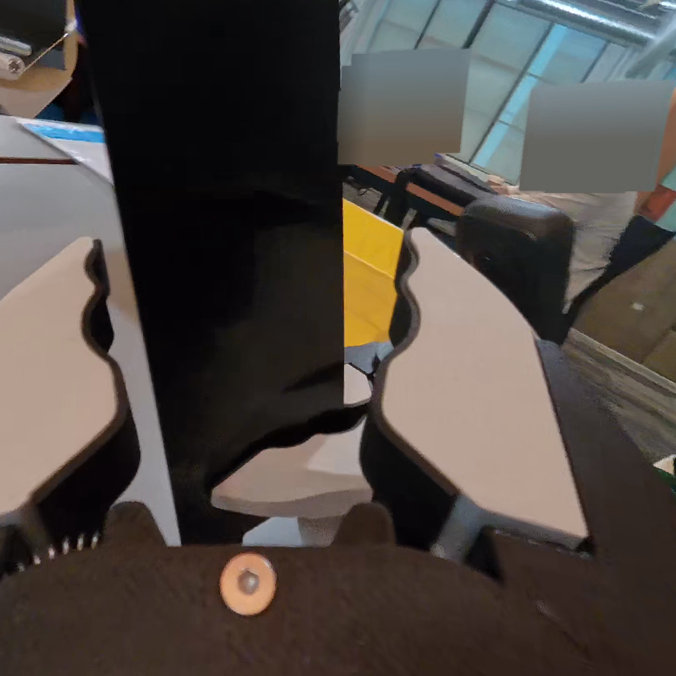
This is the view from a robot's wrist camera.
is the sheet at (224, 194) further away than 20 cm from cam
no
Calculate the distance from the sheet at (224, 194) to pixel (347, 537). Tell me briefly.
Roughly 9.5 cm.
Distance of pixel (266, 302) relative to pixel (544, 243)? Tell me briefly.
Looks like 11.4 cm.
Between pixel (457, 311) and pixel (193, 221), how far is it? Tell me briefly.
Best guess: 7.2 cm.
Which is the far one, pixel (544, 243) or pixel (193, 221)? Tell me briefly.
Pixel (544, 243) is further away.
What is the distance between the camera and pixel (457, 311)? Tell me briefly.
I'd say 10.1 cm.
Is pixel (266, 302) less than 24 cm out from the lens?
yes
